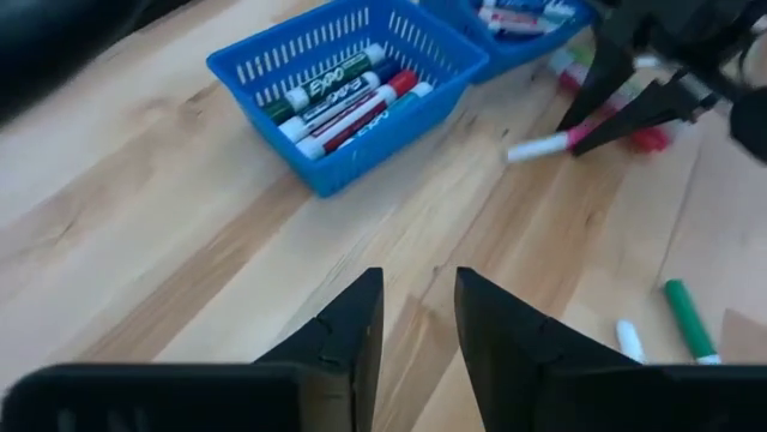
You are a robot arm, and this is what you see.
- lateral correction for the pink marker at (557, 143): right
